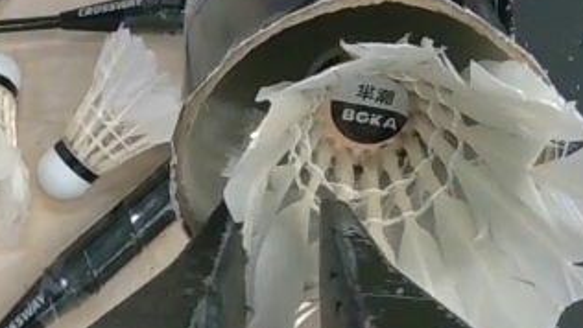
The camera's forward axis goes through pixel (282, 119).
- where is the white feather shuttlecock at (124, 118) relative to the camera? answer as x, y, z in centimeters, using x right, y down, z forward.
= (-7.3, 0.0, 36.8)
